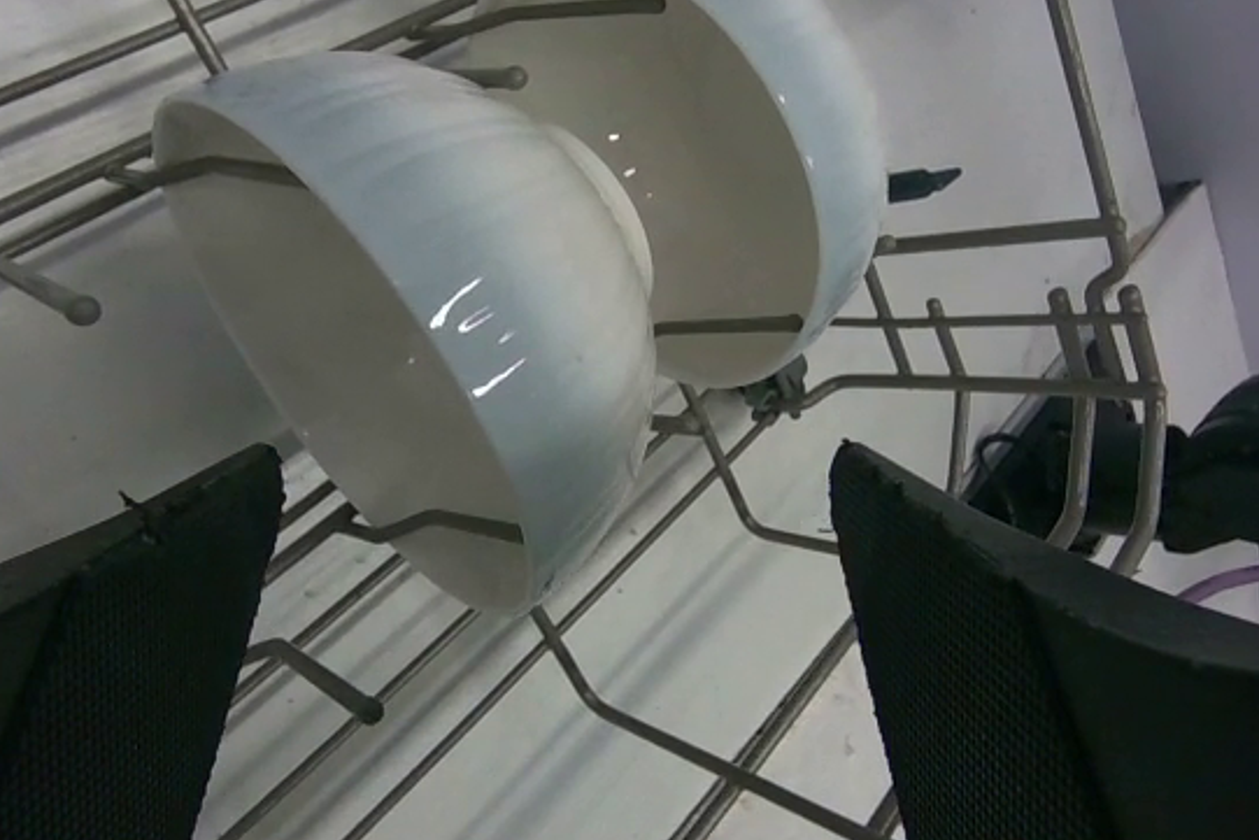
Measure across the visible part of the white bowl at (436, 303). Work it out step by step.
True size ≈ 9.0 cm
Edge pixels: (291, 62), (604, 530)
Size in pixels = sqrt((604 - 291)^2 + (530 - 62)^2) = 563 px
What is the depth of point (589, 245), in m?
0.141
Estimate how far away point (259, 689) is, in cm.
24.4
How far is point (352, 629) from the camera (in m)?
0.262
